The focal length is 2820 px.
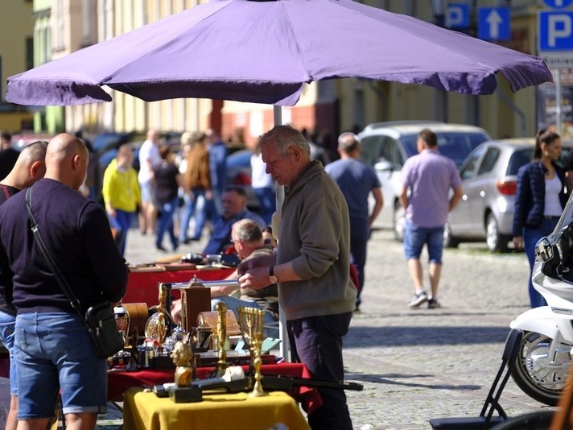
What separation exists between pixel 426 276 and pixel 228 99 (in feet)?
74.0

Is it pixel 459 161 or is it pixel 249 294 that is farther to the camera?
pixel 459 161

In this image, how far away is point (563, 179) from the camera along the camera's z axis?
23874 millimetres

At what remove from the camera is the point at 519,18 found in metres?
68.7

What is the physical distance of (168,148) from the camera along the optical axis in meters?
50.7

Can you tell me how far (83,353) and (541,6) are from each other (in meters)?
55.5

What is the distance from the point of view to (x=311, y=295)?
13.1 metres

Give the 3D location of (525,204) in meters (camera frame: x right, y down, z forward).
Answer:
(2.04, -0.09, 24.00)

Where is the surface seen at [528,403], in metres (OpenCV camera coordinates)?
(1.47, 1.15, 17.17)

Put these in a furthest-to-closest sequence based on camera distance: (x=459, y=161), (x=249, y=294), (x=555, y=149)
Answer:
(x=459, y=161), (x=555, y=149), (x=249, y=294)

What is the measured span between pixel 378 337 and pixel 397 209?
2232 cm

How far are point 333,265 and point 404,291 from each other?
1955 centimetres

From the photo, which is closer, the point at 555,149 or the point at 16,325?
the point at 16,325

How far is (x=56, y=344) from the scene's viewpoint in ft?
38.2

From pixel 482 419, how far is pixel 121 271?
1.77 metres

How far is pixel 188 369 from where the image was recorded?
38.4ft

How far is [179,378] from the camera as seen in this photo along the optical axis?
38.4 ft

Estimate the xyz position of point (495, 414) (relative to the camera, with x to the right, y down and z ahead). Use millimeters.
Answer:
(1255, 1197, 16937)

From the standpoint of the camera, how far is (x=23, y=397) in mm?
11860

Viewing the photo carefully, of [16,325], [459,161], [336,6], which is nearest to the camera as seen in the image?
[16,325]

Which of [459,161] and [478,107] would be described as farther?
[478,107]

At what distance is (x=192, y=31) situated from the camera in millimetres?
14188

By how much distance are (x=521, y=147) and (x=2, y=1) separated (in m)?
16.4
